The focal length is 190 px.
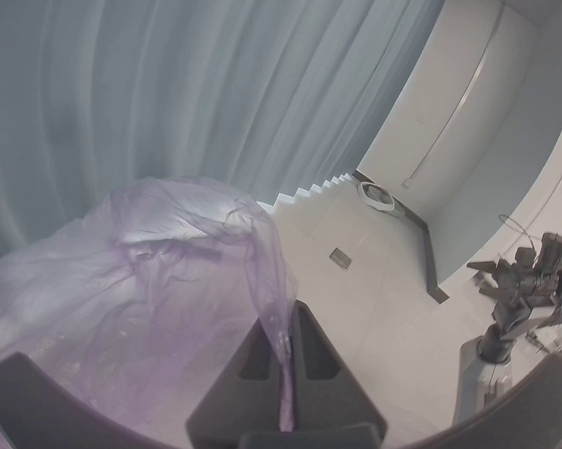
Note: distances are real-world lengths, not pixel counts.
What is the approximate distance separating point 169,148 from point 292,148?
60.4 centimetres

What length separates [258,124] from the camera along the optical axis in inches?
25.54

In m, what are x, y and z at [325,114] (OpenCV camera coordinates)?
(0.221, -0.544, 0.855)

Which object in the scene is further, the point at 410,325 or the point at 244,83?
the point at 410,325

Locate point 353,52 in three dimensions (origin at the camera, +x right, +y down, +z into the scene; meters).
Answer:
(0.318, -0.734, 0.614)

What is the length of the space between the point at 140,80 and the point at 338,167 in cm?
154.2

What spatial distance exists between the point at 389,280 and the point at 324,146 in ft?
2.962

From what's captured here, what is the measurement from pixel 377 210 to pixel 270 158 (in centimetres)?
138.4

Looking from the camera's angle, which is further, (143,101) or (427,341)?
(427,341)

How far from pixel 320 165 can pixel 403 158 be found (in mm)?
1206

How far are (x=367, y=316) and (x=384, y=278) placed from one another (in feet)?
1.113

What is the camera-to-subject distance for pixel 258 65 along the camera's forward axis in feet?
1.348

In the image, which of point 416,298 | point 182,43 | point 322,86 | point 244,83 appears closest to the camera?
point 182,43

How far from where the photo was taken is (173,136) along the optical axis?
1.232 feet

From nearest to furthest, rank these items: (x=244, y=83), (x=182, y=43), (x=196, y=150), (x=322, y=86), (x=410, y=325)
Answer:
(x=182, y=43)
(x=244, y=83)
(x=196, y=150)
(x=322, y=86)
(x=410, y=325)

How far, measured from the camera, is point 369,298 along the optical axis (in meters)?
0.883

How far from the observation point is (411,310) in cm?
91.5

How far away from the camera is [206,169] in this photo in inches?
24.79

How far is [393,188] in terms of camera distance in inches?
78.18

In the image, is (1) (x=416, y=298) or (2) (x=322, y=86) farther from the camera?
(1) (x=416, y=298)

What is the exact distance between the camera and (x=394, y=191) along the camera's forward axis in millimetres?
1986

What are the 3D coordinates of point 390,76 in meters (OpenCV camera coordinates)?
(0.830, -1.093, 1.075)

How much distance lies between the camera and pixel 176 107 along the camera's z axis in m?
0.332
